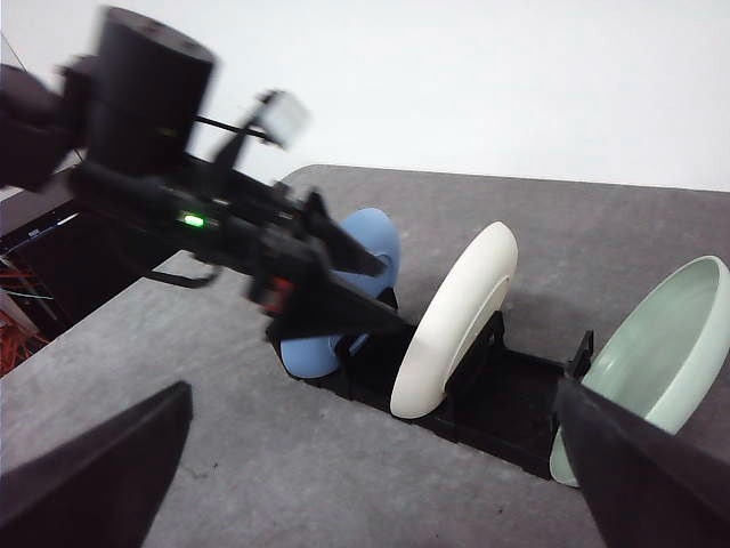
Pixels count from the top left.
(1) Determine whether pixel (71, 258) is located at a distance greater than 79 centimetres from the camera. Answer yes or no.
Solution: Yes.
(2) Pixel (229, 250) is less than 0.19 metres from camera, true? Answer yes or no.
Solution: No.
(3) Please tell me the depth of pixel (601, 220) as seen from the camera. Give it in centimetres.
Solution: Maybe 69.9 centimetres.
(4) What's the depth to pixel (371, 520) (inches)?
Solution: Its depth is about 17.7 inches.
